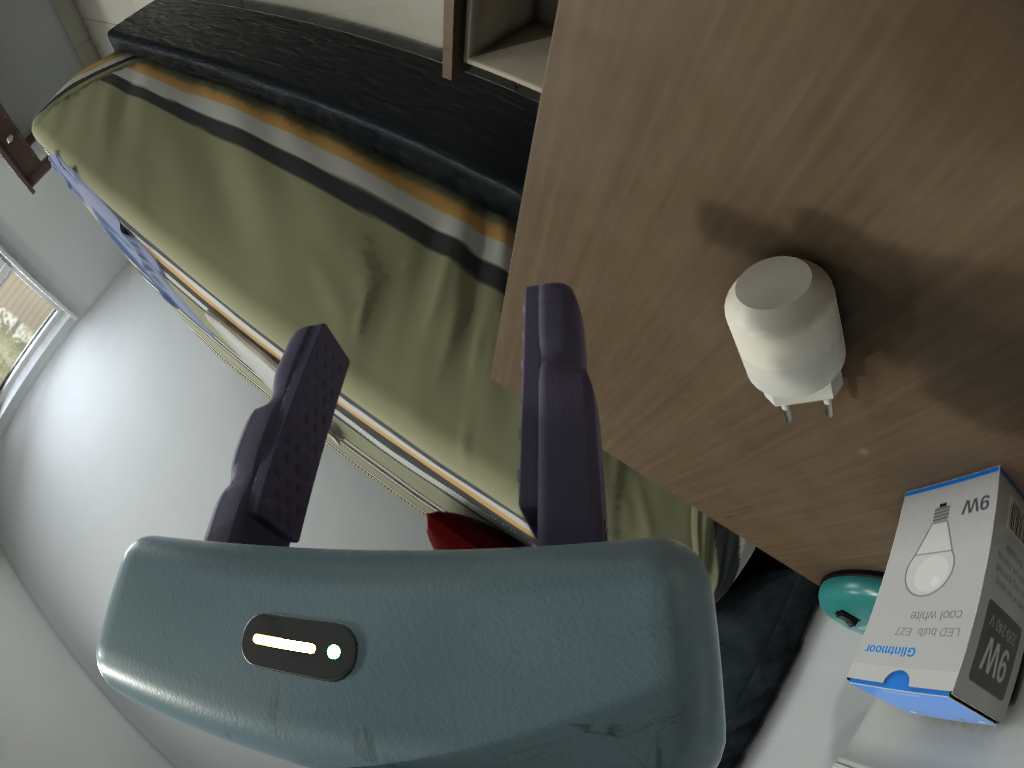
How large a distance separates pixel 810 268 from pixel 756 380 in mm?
46

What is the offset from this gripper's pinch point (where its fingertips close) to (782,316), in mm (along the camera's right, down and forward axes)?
(81, -4, 20)

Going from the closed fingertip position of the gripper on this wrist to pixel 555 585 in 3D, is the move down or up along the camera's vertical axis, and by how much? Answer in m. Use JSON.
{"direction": "down", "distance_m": 0.041}

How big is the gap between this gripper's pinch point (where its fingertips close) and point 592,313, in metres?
0.151

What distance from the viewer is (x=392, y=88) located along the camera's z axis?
74.5cm

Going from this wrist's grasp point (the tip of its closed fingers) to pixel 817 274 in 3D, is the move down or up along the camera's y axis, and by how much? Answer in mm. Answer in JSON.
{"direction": "up", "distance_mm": 19}

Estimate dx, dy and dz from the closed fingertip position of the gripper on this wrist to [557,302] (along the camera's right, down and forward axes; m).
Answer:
(0.006, 0.000, -0.013)

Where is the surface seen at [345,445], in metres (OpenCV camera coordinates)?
(-0.502, 0.185, 1.421)

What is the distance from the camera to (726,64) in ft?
0.374

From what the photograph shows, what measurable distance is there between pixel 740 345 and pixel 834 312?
35 mm

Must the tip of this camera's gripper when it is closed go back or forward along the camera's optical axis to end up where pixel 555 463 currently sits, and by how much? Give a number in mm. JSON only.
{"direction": "back", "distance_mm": 39}

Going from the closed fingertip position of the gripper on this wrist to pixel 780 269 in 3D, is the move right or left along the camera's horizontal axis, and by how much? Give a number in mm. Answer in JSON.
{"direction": "right", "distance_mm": 88}

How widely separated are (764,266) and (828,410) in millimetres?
73

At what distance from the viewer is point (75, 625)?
180.8 cm

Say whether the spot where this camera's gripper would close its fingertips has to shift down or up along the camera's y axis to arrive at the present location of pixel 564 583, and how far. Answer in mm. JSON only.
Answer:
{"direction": "down", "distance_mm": 40}

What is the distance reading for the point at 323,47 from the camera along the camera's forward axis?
0.791m

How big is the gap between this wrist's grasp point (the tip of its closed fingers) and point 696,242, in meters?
0.100

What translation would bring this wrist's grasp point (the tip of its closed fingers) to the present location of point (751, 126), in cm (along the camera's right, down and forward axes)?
(7.0, -6.3, 0.9)

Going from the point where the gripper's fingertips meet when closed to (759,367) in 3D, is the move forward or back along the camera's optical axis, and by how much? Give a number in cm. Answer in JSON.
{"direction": "forward", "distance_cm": 3.8}

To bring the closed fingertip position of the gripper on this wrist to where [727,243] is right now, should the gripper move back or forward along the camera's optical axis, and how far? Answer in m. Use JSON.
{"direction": "forward", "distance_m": 0.053}
